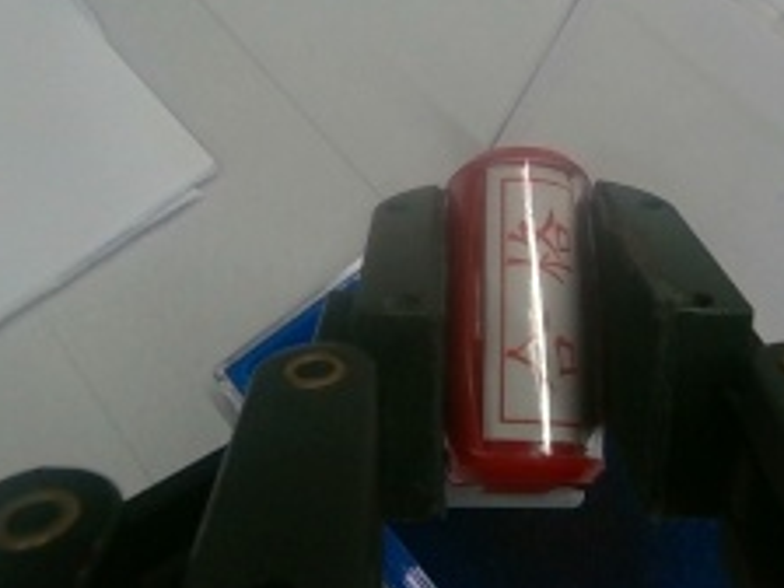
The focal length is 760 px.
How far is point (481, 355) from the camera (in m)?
0.09
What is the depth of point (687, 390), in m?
0.08
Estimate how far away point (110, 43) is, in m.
0.24
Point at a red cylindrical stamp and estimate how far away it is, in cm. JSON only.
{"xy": [516, 194], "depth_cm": 10.3}
